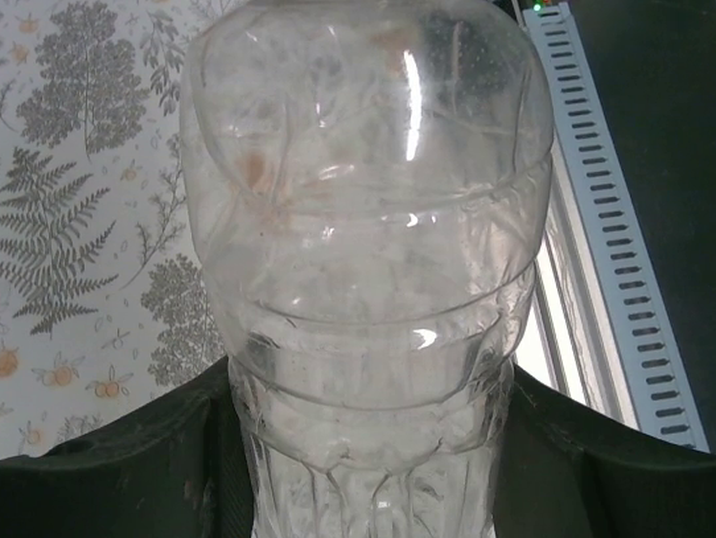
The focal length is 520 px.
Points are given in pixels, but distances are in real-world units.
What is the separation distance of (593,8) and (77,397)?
0.505m

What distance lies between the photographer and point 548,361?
34.5 cm

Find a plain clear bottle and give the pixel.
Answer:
[371, 233]

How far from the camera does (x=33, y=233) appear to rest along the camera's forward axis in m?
0.391

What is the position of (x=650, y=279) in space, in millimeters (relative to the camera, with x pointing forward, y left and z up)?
(360, -207, -7)

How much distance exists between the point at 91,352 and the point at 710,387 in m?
0.421

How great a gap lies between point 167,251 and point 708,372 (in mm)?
387

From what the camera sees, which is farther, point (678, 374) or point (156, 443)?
point (678, 374)

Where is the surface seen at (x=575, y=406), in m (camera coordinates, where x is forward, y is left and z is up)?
(0.091, -0.039, -0.025)

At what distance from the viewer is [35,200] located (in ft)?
1.312

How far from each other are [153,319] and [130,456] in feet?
1.039

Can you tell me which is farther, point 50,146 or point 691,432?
point 50,146

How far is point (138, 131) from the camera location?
0.416 m

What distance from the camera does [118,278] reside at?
377 millimetres

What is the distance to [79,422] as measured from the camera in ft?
1.130

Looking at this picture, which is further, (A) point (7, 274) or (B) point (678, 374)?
(A) point (7, 274)

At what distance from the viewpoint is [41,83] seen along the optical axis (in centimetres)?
43.5

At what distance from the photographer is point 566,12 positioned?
43.9cm
